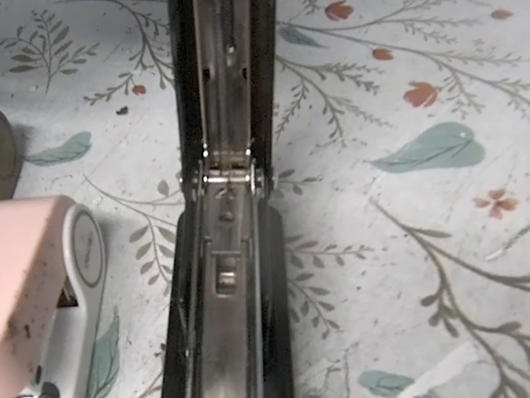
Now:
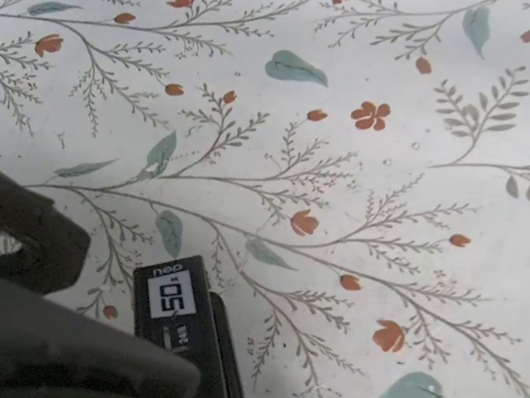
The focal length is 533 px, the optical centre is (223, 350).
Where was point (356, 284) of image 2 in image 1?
[389, 55]
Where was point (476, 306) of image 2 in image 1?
[515, 66]
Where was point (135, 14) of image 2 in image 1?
out of view
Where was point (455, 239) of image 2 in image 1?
[497, 14]
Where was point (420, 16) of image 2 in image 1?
out of view
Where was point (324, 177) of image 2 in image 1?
out of view
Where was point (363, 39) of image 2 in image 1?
out of view
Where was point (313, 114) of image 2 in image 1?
out of view
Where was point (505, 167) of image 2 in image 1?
out of view
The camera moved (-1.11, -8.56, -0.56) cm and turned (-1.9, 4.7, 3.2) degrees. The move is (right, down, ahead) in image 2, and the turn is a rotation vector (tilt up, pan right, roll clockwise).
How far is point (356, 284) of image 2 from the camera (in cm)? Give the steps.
In image 1: (389, 55)
Lens distortion: small, but non-square pixels can throw off triangulation
Estimated depth ≈ 19.8 cm
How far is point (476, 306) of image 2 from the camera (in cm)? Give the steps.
In image 1: (515, 66)
Lens distortion: small, but non-square pixels can throw off triangulation
Estimated depth ≈ 18.8 cm
